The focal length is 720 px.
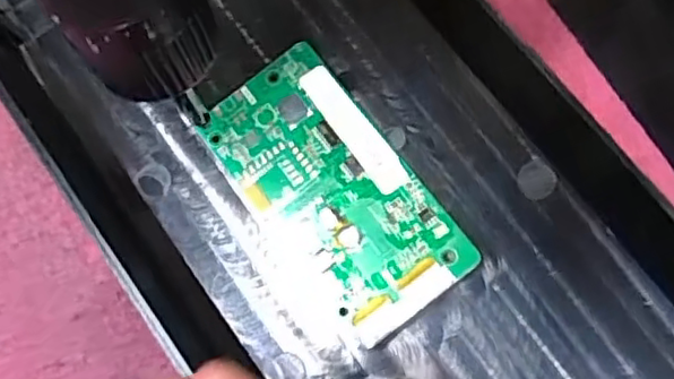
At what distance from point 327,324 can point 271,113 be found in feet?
0.236

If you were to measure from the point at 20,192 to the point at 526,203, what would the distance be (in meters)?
0.177

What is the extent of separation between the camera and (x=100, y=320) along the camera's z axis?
0.807 ft

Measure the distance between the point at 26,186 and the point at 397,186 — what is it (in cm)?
13.4

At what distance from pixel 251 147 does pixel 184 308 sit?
0.205 ft

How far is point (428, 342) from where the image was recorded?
22.6cm

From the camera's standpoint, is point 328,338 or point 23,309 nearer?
point 328,338

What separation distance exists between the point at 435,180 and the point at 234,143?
6.8 cm

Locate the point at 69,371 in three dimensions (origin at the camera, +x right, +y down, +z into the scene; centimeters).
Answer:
(-9.1, 6.2, 24.4)

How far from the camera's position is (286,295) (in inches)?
9.17

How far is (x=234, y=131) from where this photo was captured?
9.49 inches

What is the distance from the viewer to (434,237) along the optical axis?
0.225 meters

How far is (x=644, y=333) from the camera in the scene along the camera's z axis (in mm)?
216

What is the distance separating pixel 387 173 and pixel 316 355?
0.062m

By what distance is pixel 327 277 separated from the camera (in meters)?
0.230

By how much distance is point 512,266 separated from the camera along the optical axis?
22.8 cm

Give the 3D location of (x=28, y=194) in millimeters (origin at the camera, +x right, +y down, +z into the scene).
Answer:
(-111, 2, 258)

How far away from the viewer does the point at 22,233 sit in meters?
0.256

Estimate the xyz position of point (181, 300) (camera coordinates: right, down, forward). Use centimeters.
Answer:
(-5.5, 3.9, 25.3)
